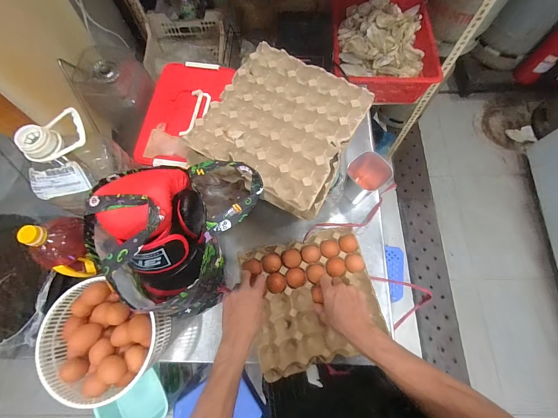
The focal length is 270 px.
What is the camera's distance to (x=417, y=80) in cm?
98.2

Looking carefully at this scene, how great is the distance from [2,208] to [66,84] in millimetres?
439

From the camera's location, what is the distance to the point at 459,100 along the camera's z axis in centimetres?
172.9

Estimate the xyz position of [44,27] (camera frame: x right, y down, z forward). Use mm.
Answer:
(-464, -359, 528)

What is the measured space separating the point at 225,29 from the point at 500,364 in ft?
6.450

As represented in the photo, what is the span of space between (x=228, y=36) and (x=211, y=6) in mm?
154

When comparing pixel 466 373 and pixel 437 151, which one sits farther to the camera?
pixel 437 151

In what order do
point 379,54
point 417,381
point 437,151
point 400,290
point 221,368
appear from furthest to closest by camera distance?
point 437,151
point 400,290
point 379,54
point 221,368
point 417,381

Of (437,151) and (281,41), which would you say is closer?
(281,41)

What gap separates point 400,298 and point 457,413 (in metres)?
0.887

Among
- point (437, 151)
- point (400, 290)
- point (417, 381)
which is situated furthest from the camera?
point (437, 151)

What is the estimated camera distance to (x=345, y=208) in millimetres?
731

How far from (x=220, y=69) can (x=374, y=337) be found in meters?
0.711

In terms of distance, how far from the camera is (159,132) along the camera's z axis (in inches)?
25.23

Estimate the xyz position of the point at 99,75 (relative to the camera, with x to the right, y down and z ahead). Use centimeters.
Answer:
(-41.5, -31.0, 61.9)

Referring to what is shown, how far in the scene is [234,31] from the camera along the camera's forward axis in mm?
1108

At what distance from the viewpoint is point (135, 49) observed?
1152 millimetres

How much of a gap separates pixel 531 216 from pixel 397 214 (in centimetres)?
70.3

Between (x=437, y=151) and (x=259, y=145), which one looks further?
(x=437, y=151)

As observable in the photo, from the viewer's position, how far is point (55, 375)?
1.757ft

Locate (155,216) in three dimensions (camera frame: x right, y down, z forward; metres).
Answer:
(-0.175, 0.010, 0.380)

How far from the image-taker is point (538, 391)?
1219mm

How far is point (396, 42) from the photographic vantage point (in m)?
1.028
